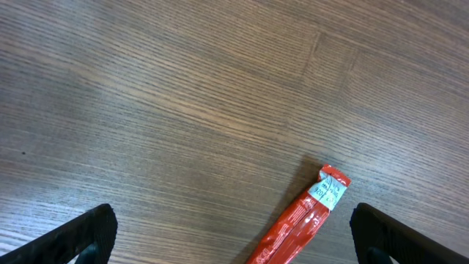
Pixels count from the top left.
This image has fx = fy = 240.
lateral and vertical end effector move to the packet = right: 5.5 cm / down: 8.2 cm
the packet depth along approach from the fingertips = 7.3 cm
